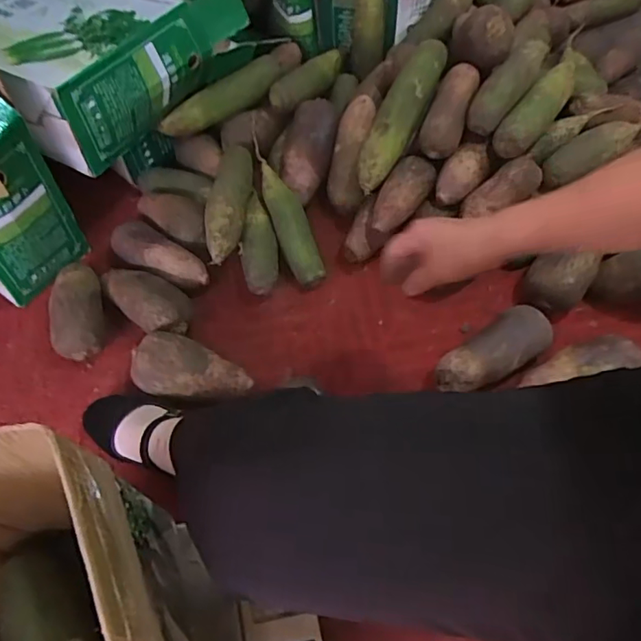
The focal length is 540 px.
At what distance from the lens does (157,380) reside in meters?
0.696

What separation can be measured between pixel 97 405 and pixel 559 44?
1.089 meters

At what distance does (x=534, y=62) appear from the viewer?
0.799 m

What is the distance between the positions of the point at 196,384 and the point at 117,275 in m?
0.223

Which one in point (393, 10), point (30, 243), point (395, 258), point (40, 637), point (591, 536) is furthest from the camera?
point (393, 10)

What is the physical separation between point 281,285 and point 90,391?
309mm

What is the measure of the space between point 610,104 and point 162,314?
2.473 ft

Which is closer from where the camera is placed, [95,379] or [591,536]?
[591,536]

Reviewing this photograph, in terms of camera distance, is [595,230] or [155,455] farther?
[155,455]

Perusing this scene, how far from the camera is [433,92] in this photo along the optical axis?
80.2 cm

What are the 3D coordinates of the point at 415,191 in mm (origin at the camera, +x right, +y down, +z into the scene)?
(137, -187, 782)

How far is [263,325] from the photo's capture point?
0.807m

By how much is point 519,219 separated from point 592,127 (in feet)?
1.658

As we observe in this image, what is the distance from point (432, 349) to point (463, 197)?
22.7cm

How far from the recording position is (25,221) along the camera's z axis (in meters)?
0.724

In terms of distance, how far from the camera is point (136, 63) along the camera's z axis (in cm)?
73.5

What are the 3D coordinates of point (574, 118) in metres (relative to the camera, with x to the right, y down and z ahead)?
(0.387, -0.309, 0.828)

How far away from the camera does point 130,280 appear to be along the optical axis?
0.775 metres

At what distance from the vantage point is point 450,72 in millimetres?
792

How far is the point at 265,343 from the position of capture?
31.18 inches

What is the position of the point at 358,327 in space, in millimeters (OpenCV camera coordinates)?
(56, 10, 801)

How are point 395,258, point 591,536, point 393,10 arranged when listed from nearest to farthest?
point 591,536 → point 395,258 → point 393,10

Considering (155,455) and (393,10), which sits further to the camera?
(393,10)
